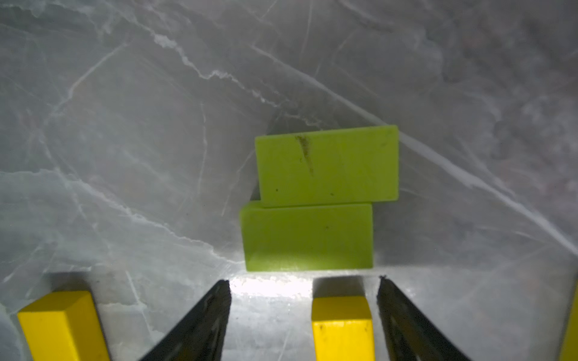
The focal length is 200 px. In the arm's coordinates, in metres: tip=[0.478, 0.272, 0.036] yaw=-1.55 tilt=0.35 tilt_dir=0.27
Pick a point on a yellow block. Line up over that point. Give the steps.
Yellow block: at (342, 324)
Where the gripper would land: (298, 271)
Error right in the image ~ 0.022 m
Error up in the image ~ -0.016 m
Image right, in the arm's axes = (cos(yaw), sin(yaw)) = (cos(-1.55), sin(-1.55)) = (0.021, -1.000)
Image up, in the arm's axes = (-sin(yaw), cos(yaw)) = (1.000, 0.021)
Move = error right * image right + error up * image up = 0.022 * (0.021, -1.000) + (-0.016) * (1.000, 0.021) = (-0.016, -0.022) m
Target = tip + move = (0.478, 0.272) + (-0.016, -0.022) = (0.462, 0.250) m
Distance to move = sqrt((-0.016)**2 + (-0.022)**2) = 0.027 m
Lined up already (within 0.02 m)? 0.027 >= 0.02, so no
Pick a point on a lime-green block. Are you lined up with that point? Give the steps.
Lime-green block: at (314, 237)
Where the gripper would land: (298, 271)
Error right in the image ~ 0.008 m
Error up in the image ~ 0.026 m
Image right, in the arm's axes = (cos(yaw), sin(yaw)) = (cos(-1.55), sin(-1.55)) = (0.021, -1.000)
Image up, in the arm's axes = (-sin(yaw), cos(yaw)) = (1.000, 0.021)
Move = error right * image right + error up * image up = 0.008 * (0.021, -1.000) + 0.026 * (1.000, 0.021) = (0.026, -0.007) m
Target = tip + move = (0.478, 0.272) + (0.026, -0.007) = (0.504, 0.265) m
Distance to move = sqrt(0.026**2 + (-0.007)**2) = 0.027 m
Lined up (within 0.02 m)? 0.027 >= 0.02, so no
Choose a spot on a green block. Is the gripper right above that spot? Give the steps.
Green block: at (328, 167)
Where the gripper would land: (298, 271)
Error right in the image ~ 0.013 m
Error up in the image ~ 0.056 m
Image right, in the arm's axes = (cos(yaw), sin(yaw)) = (cos(-1.55), sin(-1.55)) = (0.021, -1.000)
Image up, in the arm's axes = (-sin(yaw), cos(yaw)) = (1.000, 0.021)
Move = error right * image right + error up * image up = 0.013 * (0.021, -1.000) + 0.056 * (1.000, 0.021) = (0.056, -0.012) m
Target = tip + move = (0.478, 0.272) + (0.056, -0.012) = (0.534, 0.260) m
Distance to move = sqrt(0.056**2 + (-0.012)**2) = 0.057 m
Lined up (within 0.02 m)? 0.057 >= 0.02, so no
